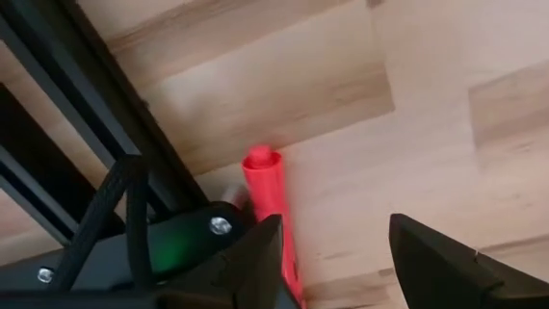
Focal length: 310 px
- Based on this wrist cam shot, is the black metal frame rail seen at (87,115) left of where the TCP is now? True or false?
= True.
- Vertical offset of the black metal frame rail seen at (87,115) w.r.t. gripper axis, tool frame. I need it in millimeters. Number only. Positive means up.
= 36
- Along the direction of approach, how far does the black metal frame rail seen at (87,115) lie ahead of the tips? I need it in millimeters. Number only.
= 26
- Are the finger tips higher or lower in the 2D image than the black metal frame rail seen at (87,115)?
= Lower.
